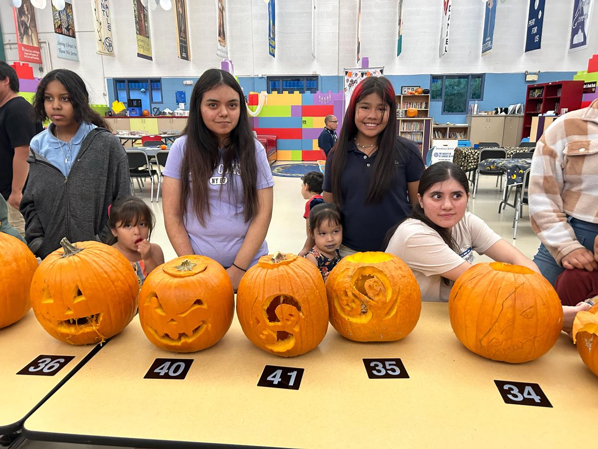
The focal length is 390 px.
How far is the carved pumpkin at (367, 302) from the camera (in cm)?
107.5
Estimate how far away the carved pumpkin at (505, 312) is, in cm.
97.5
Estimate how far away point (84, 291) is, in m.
1.083
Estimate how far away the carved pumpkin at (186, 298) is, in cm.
103.8
